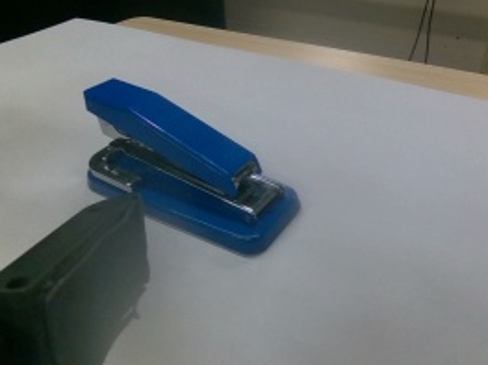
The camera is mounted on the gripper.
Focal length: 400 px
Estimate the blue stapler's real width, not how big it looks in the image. The blue stapler has a width of 58 mm.
